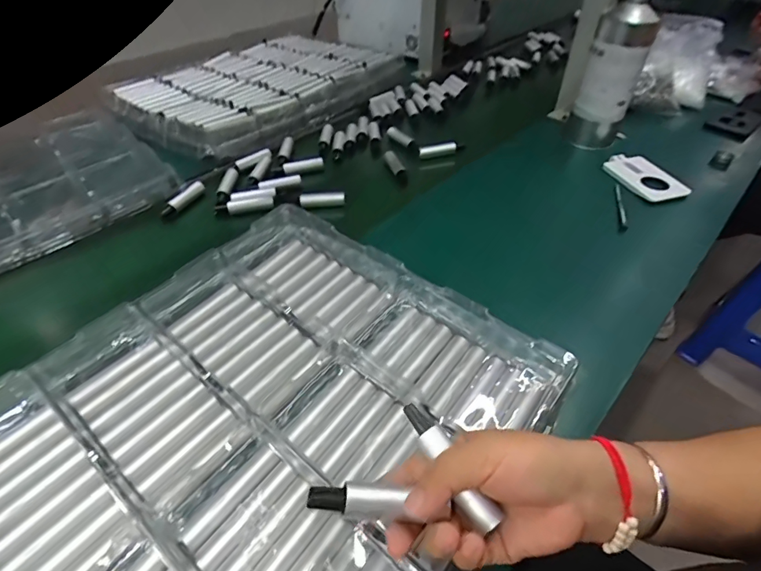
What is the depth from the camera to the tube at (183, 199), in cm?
64.6
